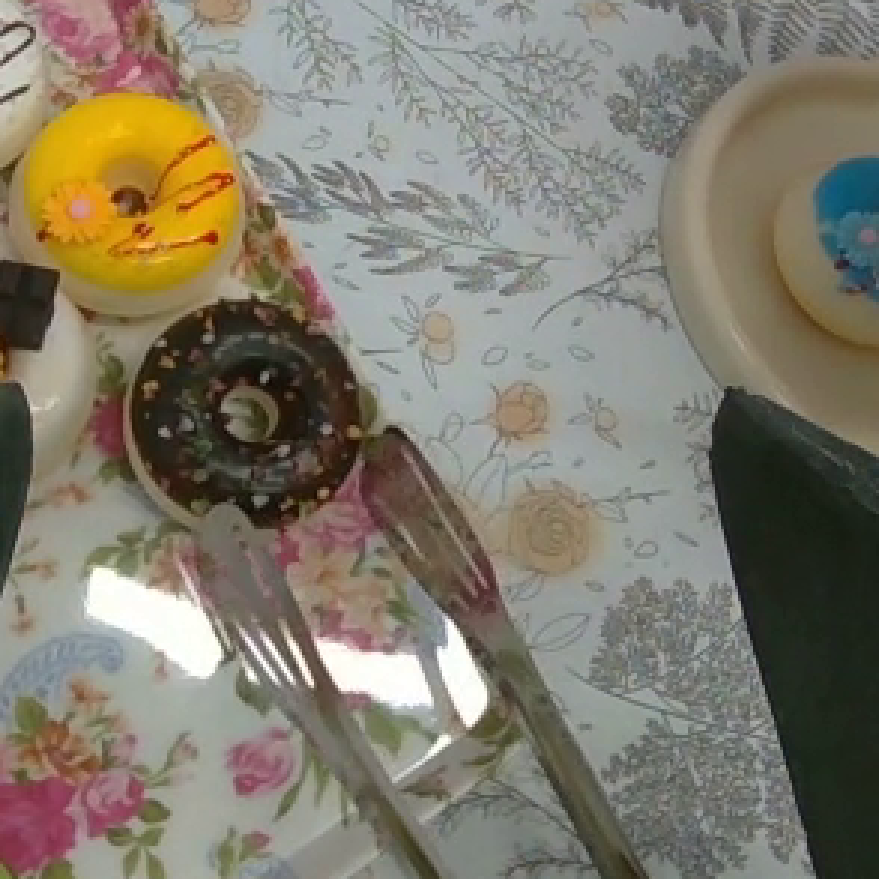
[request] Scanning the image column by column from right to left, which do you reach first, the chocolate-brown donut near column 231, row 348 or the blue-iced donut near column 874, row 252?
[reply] the blue-iced donut
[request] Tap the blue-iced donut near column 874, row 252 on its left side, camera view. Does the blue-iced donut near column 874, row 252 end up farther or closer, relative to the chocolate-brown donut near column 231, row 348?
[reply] farther
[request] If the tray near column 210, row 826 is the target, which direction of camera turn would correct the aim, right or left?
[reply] left
